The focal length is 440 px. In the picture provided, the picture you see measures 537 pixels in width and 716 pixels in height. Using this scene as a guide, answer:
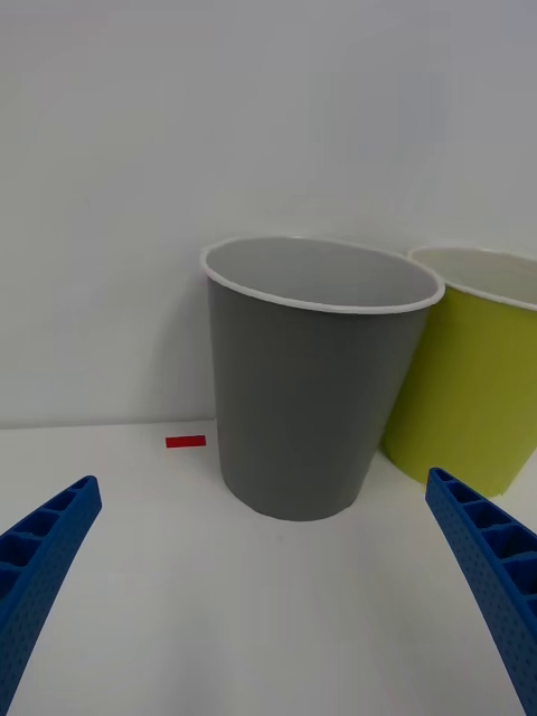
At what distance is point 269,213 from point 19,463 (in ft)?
1.20

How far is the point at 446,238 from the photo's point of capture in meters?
0.51

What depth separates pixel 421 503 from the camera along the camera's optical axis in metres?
0.46

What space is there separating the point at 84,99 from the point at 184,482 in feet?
1.20

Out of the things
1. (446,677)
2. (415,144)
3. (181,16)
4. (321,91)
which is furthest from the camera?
(415,144)

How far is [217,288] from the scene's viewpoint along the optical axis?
13.17 inches

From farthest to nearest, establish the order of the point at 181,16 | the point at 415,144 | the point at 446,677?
the point at 415,144 → the point at 181,16 → the point at 446,677

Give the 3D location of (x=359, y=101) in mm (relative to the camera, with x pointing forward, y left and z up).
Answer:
(425, -90, 253)

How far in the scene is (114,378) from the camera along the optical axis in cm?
49.7

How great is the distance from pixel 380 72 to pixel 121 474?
1.557 ft

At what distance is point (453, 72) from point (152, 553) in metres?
0.54

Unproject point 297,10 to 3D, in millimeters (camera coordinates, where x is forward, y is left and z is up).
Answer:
(382, -26, 307)

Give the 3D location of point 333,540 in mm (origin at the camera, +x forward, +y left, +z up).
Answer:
(408, -62, -168)

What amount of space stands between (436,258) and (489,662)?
1.286 feet

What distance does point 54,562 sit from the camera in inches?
4.22

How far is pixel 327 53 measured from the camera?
15.80 inches

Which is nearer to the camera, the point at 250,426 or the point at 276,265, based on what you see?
the point at 250,426

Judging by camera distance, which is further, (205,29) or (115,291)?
(115,291)

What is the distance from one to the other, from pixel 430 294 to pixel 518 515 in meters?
0.27

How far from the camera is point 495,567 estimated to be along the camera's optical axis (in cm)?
9.6

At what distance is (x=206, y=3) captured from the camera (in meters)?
0.36

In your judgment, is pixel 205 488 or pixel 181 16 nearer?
pixel 181 16

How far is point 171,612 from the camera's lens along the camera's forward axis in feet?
1.10
